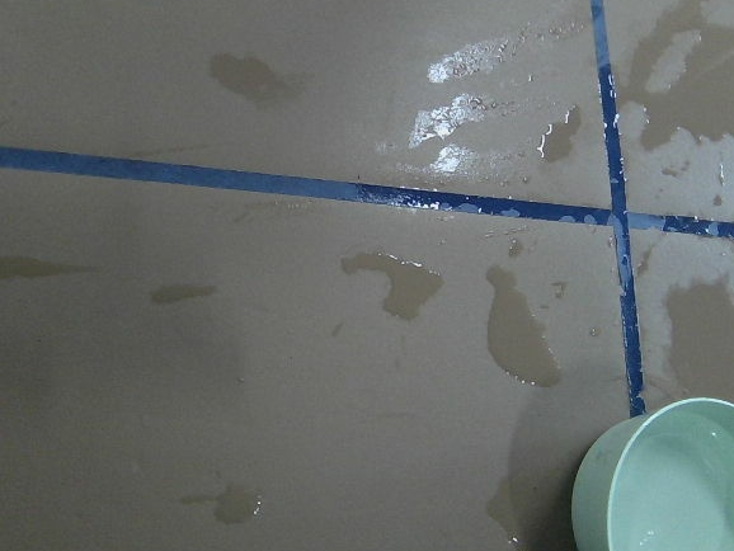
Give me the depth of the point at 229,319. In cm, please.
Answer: 27.3 centimetres.
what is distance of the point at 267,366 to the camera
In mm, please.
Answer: 274 millimetres.
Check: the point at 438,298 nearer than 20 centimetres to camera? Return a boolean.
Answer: False
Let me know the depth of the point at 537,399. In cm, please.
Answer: 30.9 centimetres.
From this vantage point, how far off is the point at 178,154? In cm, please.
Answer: 28.2 centimetres.
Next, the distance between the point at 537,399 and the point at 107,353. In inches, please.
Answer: 8.3 inches.
